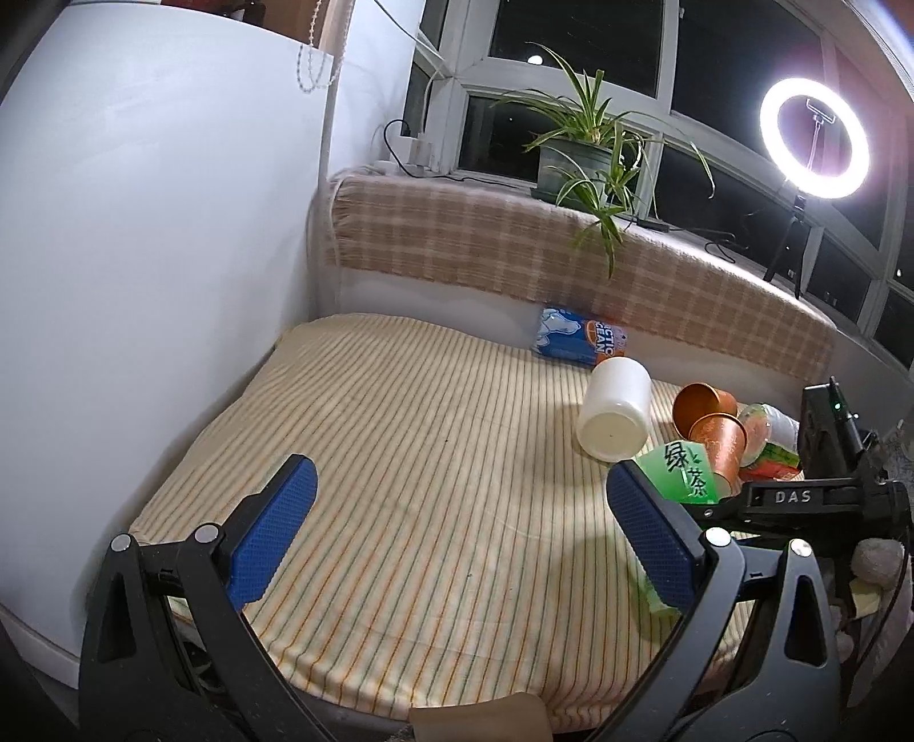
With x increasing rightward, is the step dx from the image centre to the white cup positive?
yes
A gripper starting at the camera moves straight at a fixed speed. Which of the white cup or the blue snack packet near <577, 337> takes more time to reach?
the blue snack packet
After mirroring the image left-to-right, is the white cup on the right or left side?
left
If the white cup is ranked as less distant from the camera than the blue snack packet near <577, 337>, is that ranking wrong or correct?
correct
